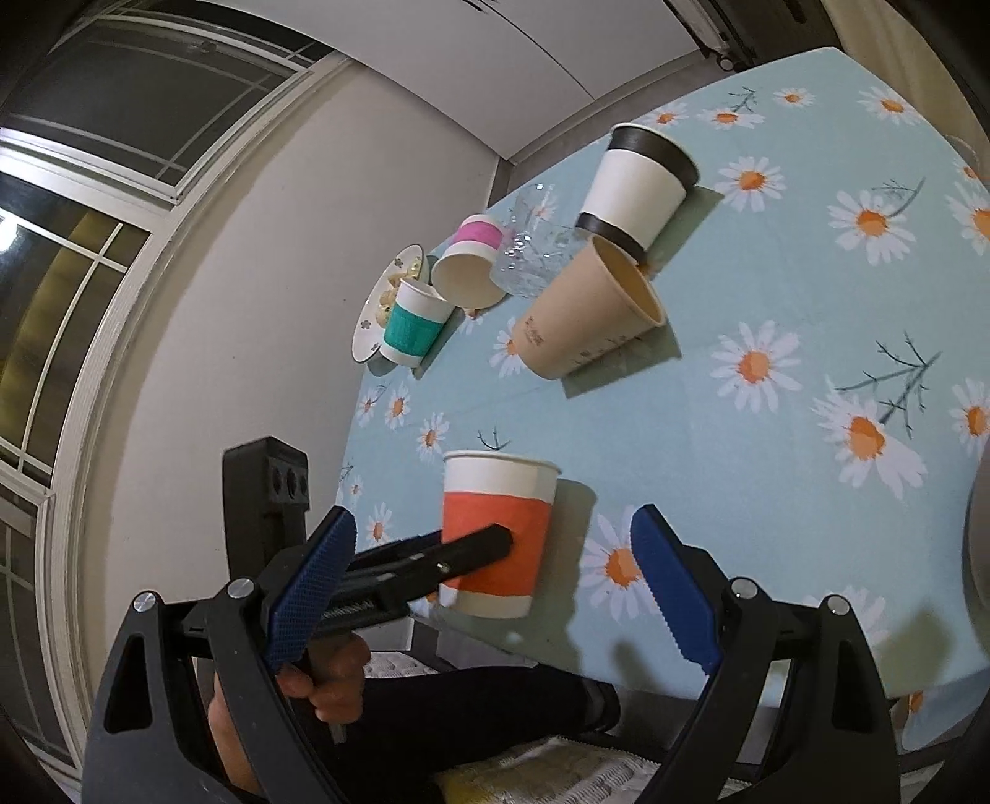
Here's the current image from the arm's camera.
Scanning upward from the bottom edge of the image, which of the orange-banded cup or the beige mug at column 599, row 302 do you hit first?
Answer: the orange-banded cup
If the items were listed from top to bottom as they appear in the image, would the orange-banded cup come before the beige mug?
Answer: no
